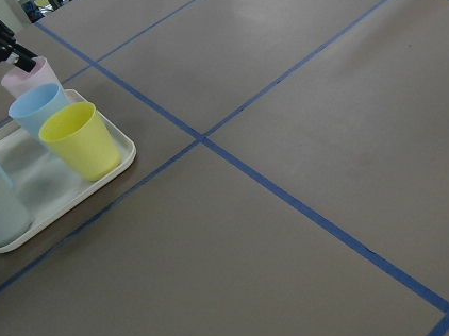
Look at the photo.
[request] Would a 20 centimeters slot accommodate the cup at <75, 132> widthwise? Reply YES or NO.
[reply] YES
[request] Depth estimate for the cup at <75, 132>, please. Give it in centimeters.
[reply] I'd estimate 59.1 centimeters.
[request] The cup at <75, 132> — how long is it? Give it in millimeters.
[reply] Roughly 100 millimeters.
